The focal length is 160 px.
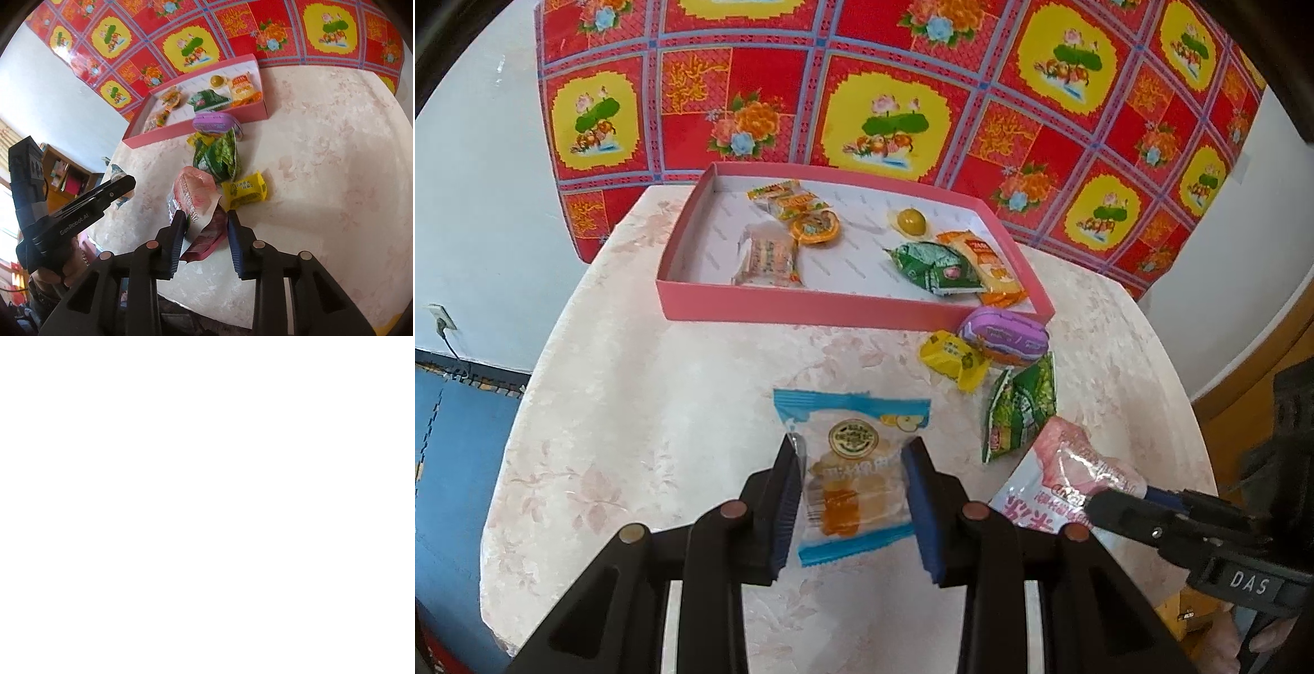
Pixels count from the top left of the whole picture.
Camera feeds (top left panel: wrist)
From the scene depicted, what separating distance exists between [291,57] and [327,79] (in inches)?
3.57

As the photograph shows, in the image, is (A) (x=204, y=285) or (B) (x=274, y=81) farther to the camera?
(B) (x=274, y=81)

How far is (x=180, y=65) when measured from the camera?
0.297 metres

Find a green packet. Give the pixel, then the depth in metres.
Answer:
(216,158), 0.168 metres

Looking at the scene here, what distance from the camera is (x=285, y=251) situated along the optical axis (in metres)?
0.119

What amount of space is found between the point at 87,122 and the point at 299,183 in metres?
0.873

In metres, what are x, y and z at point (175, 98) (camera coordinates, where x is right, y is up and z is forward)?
(-0.063, 0.153, 0.294)

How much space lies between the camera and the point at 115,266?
5.9 cm

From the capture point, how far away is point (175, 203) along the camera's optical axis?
0.429 feet

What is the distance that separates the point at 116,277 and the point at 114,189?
4.59 inches

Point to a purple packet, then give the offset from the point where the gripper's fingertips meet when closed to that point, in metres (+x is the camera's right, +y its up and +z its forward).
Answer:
(214,124), offset (0.007, 0.091, 0.042)

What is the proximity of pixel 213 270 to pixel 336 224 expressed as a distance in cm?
12.9

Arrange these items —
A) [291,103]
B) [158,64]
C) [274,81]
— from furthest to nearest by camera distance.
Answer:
[158,64] > [274,81] > [291,103]

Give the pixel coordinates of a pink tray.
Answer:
(160, 134)

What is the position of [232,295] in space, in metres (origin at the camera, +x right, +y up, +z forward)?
(0.025, -0.118, 0.118)

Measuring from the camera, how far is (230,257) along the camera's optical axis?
0.455 ft

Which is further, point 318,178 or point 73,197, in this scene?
point 73,197

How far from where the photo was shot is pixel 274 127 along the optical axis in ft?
0.605

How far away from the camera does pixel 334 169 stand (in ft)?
0.415

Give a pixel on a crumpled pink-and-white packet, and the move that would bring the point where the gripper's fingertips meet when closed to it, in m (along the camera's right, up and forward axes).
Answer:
(193, 196), offset (-0.011, 0.020, -0.018)

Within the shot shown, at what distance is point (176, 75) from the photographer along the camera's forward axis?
32.3 cm
